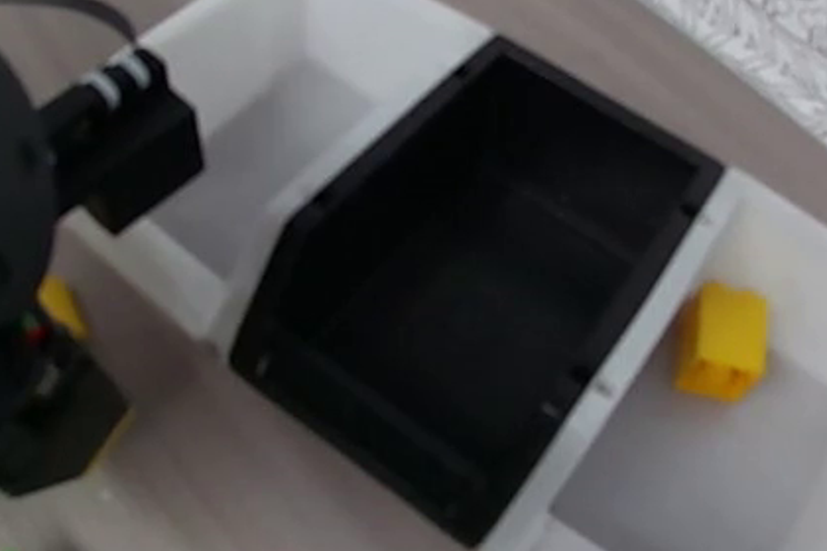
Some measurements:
Query: which one is shorter in length in real life, the black container at pixel (442, 306) or the yellow lego at pixel (725, 321)?
Result: the yellow lego
Query: To move the yellow lego at pixel (725, 321) onto the spot where the black container at pixel (442, 306) is, which way and how far in camera left/right, up/down and forward/back? A rough figure will do.
Result: left: 0.12m, up: 0.01m, forward: 0.03m
